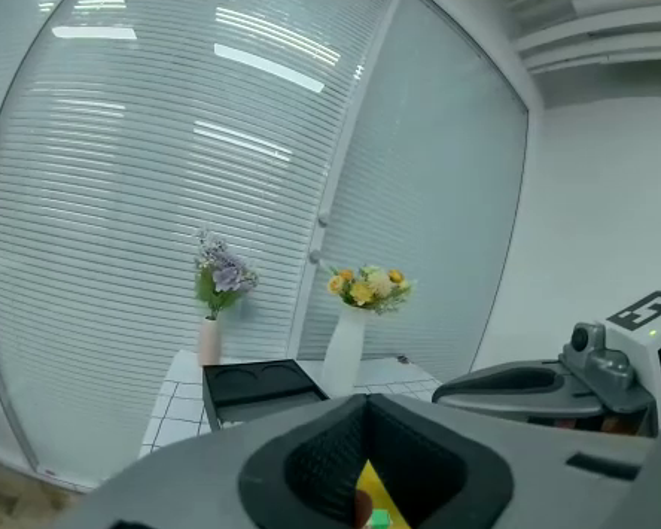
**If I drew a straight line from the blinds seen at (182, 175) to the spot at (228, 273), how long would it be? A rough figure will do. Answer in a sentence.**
They're about 31 cm apart.

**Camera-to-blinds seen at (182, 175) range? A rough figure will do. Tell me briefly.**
Roughly 52 cm from the viewpoint.

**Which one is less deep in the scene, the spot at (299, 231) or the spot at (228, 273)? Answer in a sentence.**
The spot at (228, 273) is in front.

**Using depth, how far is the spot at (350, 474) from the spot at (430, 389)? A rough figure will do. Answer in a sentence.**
It comes to 69 cm.

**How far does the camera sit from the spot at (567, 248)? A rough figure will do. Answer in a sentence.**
The camera is 79 cm from the spot at (567, 248).

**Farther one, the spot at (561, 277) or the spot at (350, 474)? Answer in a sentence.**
I'd go with the spot at (561, 277).

